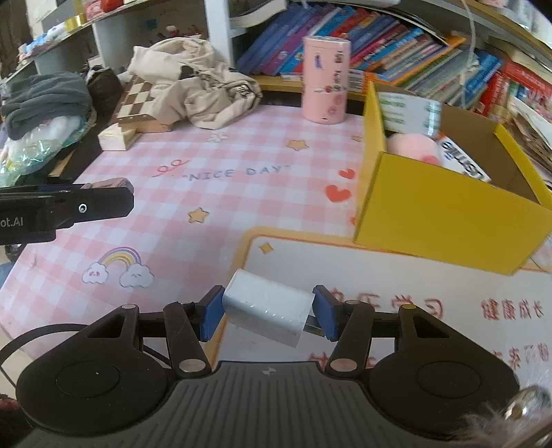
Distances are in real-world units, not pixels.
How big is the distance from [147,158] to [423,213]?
16.75 inches

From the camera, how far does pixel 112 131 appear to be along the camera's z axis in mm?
423

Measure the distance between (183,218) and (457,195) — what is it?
0.997 ft

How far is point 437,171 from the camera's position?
175 mm

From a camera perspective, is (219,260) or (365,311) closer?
(365,311)

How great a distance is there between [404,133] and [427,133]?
0.030 metres

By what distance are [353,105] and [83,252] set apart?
583 millimetres

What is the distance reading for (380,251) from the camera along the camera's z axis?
26.7 centimetres

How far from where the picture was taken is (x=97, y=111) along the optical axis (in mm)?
475

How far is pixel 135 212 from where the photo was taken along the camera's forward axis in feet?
1.073

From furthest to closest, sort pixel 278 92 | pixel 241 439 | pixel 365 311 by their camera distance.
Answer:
1. pixel 278 92
2. pixel 365 311
3. pixel 241 439

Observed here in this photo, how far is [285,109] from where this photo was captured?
502 millimetres

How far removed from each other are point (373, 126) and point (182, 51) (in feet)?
1.534

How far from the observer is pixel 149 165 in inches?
15.68

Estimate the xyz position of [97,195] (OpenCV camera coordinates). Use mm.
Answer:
(-90, -18, 115)

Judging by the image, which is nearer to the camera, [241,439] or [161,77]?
[241,439]

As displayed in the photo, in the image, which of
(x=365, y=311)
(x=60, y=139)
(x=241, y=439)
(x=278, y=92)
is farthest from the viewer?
(x=278, y=92)

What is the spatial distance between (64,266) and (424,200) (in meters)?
0.430

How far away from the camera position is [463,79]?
1.318 feet

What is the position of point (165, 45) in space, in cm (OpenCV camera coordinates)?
(-21.8, -39.8, 42.2)

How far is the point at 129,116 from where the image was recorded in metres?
0.443

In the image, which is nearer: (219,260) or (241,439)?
(241,439)

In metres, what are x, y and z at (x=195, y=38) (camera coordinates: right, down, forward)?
(-0.159, -0.427, 0.444)
